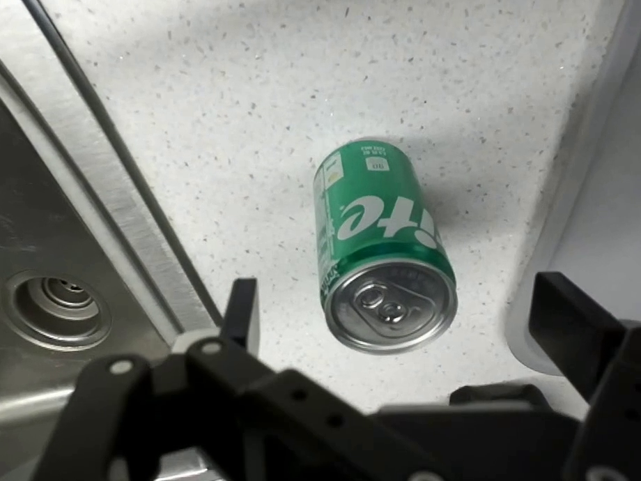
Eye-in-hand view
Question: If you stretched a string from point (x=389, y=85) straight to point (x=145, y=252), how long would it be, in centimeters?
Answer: 17.5 cm

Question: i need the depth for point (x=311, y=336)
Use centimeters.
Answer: 36.7 cm

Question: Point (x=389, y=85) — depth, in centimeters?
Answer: 25.8 cm

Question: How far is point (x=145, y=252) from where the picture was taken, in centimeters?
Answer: 31.1 cm

